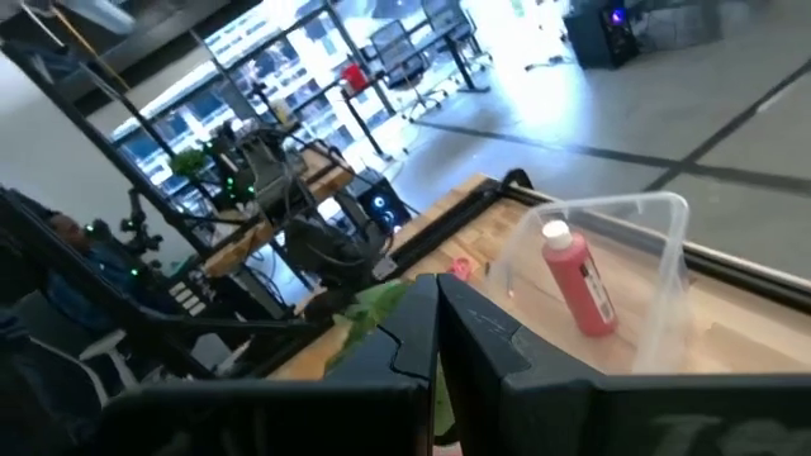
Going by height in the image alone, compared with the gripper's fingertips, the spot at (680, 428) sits lower.
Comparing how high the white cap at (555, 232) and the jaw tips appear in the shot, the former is higher.
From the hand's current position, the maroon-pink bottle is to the right.
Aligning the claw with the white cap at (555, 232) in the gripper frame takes 6.2in to the right and 4.4in down.
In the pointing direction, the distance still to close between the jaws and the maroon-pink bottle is 12.6in.
